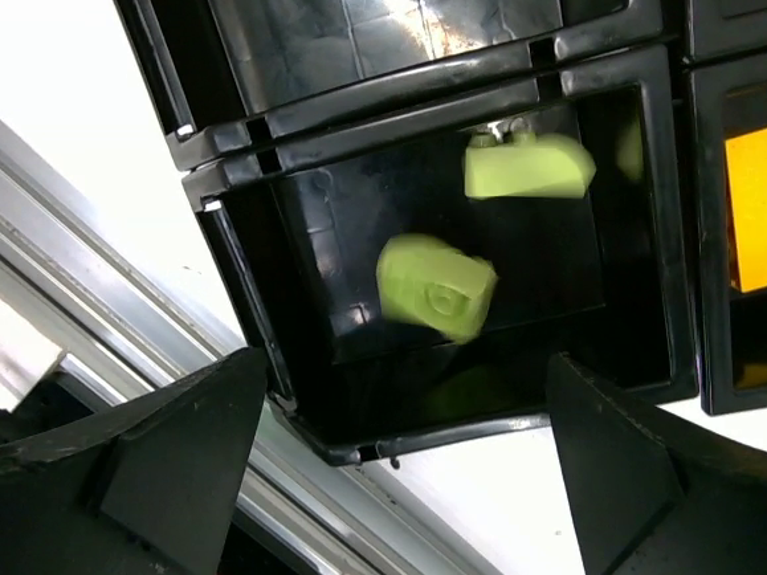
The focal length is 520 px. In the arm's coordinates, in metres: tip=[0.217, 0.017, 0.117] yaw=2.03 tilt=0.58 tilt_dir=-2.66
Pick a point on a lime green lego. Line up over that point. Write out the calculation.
Lime green lego: at (437, 288)
Going straight down, the gripper lands at: (414, 286)
Offset right in the image ≈ 0.010 m
Offset up in the image ≈ 0.000 m
Image right, in the arm's axes = (cos(yaw), sin(yaw)) = (cos(2.03), sin(2.03)) = (-0.443, 0.896)
Image up, in the arm's axes = (-sin(yaw), cos(yaw)) = (-0.896, -0.443)
Move = offset right × image right + offset up × image up = 0.010 × (-0.443, 0.896) + 0.000 × (-0.896, -0.443) = (-0.004, 0.009) m
Goal = tip + move = (0.217, 0.017) + (-0.004, 0.009) = (0.213, 0.026) m
Length of the move = √((-0.004)² + 0.009²) = 0.010 m
Lined up to begin with (within 0.02 m)? 0.010 < 0.02, so yes
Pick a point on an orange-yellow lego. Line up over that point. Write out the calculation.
Orange-yellow lego: at (758, 183)
Going straight down, the gripper lands at: (414, 286)
Offset right in the image ≈ 0.134 m
Offset up in the image ≈ 0.046 m
Image right, in the arm's axes = (cos(yaw), sin(yaw)) = (cos(2.03), sin(2.03)) = (-0.443, 0.896)
Image up, in the arm's axes = (-sin(yaw), cos(yaw)) = (-0.896, -0.443)
Move = offset right × image right + offset up × image up = 0.134 × (-0.443, 0.896) + 0.046 × (-0.896, -0.443) = (-0.101, 0.100) m
Goal = tip + move = (0.217, 0.017) + (-0.101, 0.100) = (0.116, 0.117) m
Length of the move = √((-0.101)² + 0.100²) = 0.142 m
Lined up to begin with (within 0.02 m)? 0.142 ≥ 0.02, so no
